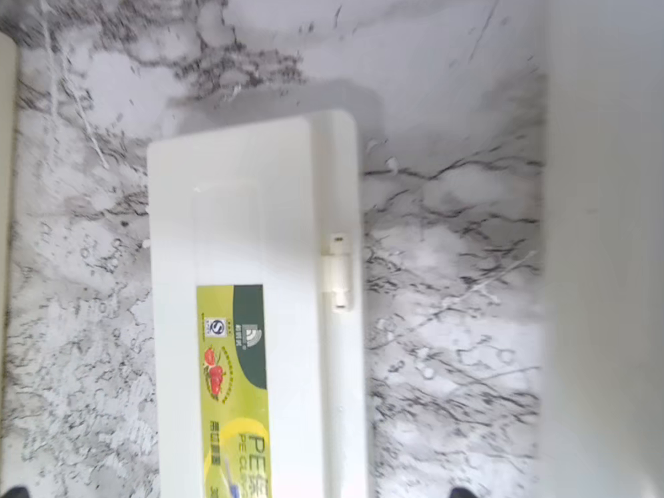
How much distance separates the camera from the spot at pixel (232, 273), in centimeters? 17.0
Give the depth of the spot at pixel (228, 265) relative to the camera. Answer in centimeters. 17.0
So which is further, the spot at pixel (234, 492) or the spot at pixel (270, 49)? spot at pixel (270, 49)
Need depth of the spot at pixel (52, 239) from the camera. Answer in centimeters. 23.1
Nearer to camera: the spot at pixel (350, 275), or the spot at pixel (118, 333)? spot at pixel (350, 275)
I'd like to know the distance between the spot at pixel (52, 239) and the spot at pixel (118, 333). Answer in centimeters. 6.8
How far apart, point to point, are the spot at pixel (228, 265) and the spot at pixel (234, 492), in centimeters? 8.2
